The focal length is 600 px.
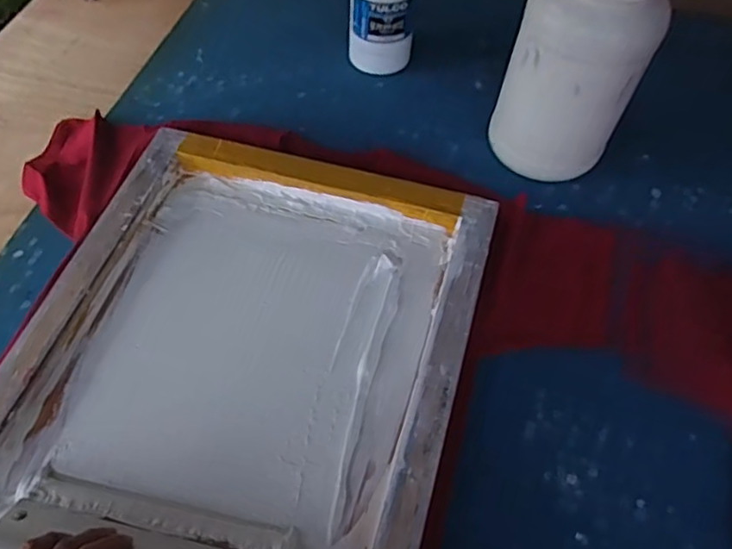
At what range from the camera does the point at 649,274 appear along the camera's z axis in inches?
29.66

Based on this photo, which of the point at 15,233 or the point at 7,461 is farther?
the point at 15,233

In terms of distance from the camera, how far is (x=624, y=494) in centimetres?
59.6

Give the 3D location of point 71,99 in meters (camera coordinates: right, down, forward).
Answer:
(-0.456, -0.266, 0.917)

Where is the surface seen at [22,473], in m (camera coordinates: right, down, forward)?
(-0.341, 0.198, 0.556)

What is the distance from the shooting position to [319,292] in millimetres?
710

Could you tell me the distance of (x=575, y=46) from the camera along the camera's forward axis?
705mm

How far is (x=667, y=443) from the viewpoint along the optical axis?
63.3cm

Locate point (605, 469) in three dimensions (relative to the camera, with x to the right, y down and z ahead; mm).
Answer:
(241, 199, 609)

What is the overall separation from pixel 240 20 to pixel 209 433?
2.401 feet

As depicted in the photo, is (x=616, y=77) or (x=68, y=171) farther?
(x=68, y=171)

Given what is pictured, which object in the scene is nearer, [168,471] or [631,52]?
[168,471]

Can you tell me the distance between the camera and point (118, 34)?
3.323 feet

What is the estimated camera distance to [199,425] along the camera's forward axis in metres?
0.611

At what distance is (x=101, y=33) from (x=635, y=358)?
954mm

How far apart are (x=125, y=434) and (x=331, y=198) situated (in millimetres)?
387

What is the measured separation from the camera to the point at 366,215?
0.783m

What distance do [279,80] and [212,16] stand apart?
0.210 metres

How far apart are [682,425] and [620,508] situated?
124mm

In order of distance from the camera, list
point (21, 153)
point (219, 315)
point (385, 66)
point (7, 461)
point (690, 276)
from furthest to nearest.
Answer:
point (385, 66) → point (21, 153) → point (690, 276) → point (219, 315) → point (7, 461)

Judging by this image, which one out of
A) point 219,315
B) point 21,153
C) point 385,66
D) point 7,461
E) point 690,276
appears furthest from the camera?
point 385,66

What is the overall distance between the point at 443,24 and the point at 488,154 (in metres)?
0.333

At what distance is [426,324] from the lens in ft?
2.242
